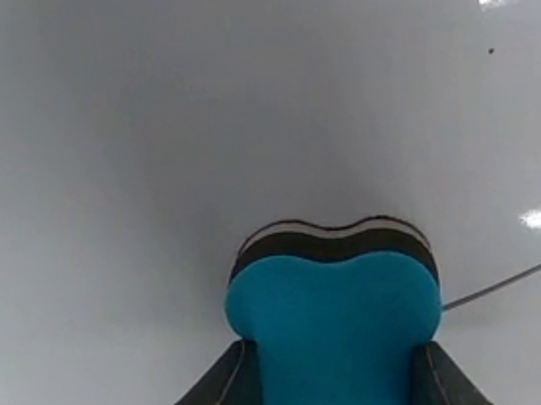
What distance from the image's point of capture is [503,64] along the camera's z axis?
14.3 cm

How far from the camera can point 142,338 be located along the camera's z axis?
0.175 m

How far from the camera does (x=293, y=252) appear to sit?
0.476 ft

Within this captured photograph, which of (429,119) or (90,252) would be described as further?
(90,252)

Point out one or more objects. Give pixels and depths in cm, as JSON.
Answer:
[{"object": "eraser", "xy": [336, 402], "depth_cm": 14.8}]

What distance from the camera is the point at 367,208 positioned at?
15.5 cm

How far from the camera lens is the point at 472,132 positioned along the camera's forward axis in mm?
148

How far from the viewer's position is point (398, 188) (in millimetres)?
153

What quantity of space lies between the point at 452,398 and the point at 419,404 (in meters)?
0.013

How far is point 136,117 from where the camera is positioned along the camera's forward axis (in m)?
0.156

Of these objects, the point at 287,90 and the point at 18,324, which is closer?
the point at 287,90

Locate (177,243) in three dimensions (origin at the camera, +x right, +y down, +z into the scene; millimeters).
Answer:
(-19, 9, 165)

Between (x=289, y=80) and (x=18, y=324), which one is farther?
(x=18, y=324)

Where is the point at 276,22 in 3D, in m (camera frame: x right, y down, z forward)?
(0.002, -0.033, 0.145)

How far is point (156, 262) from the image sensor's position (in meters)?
0.167

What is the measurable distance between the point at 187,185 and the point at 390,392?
0.193 feet

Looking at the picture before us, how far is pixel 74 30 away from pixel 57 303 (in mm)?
60

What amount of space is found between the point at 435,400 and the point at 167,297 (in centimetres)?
7.8
